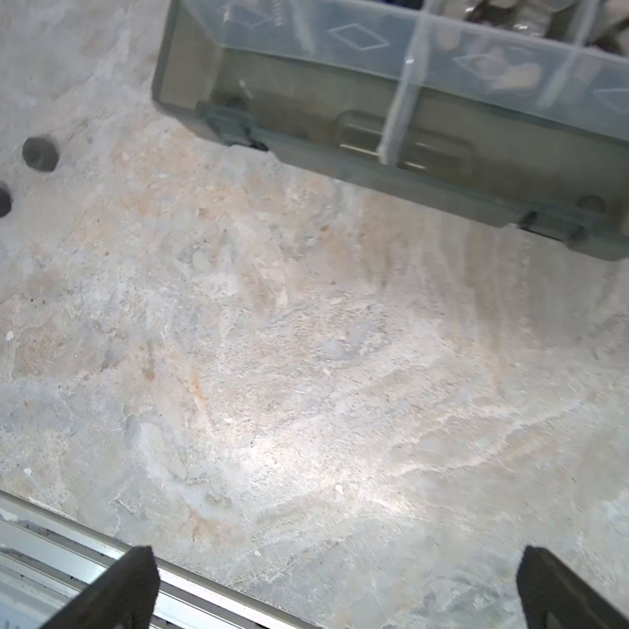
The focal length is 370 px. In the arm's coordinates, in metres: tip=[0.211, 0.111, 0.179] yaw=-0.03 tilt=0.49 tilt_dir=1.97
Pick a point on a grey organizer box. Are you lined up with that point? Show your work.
Grey organizer box: pixel (377, 95)
Where the gripper would land: (383, 426)
Offset right in the picture: about -0.003 m
Offset up in the picture: about 0.207 m
Picture right, in the arm's axes = (cos(yaw), sin(yaw)) = (cos(-0.03), sin(-0.03)) = (1.000, -0.030)
Picture up, in the arm's axes = (-sin(yaw), cos(yaw)) = (0.030, 1.000)
Move = offset right * picture right + offset up * picture up = -0.003 * (1.000, -0.030) + 0.207 * (0.030, 1.000) = (0.003, 0.207) m
New position = tip + move = (0.211, 0.111) + (0.003, 0.207) = (0.214, 0.318) m
Length of the move = sqrt(0.003^2 + 0.207^2) = 0.207 m
Lined up (within 0.02 m)? 0.207 >= 0.02, so no
